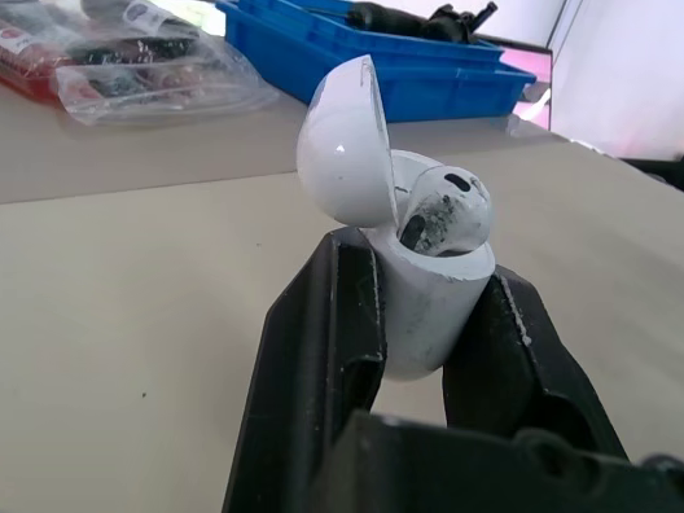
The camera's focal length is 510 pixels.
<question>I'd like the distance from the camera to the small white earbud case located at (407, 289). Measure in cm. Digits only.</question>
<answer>7.2</answer>
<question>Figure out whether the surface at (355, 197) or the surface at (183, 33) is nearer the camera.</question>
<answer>surface at (355, 197)</answer>
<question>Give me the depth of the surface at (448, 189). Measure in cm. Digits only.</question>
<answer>7.4</answer>
